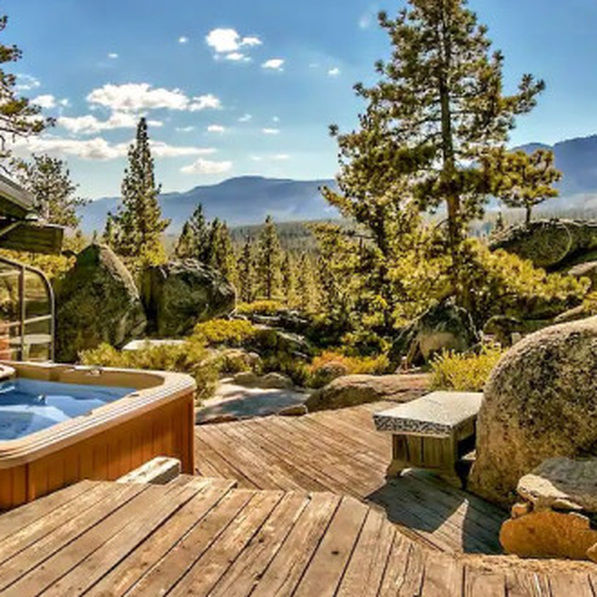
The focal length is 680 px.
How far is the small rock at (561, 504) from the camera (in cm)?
370.7
